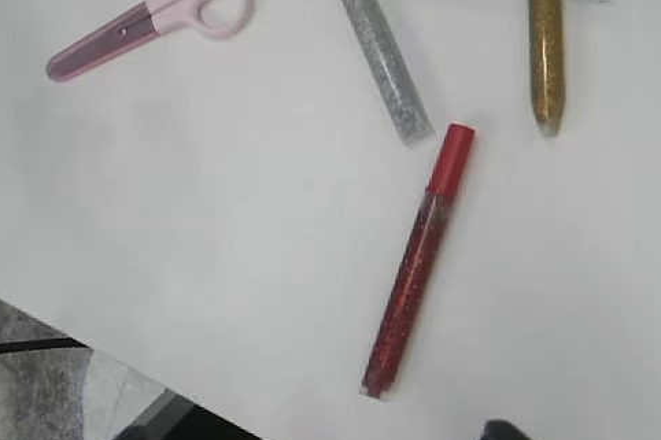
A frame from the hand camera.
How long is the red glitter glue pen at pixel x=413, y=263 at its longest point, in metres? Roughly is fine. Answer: Based on the photo, the length of the red glitter glue pen at pixel x=413, y=263 is estimated at 0.13 metres.
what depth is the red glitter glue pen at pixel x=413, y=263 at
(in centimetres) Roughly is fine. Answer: The depth of the red glitter glue pen at pixel x=413, y=263 is 31 centimetres.
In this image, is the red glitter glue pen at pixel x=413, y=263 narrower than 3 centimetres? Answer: yes
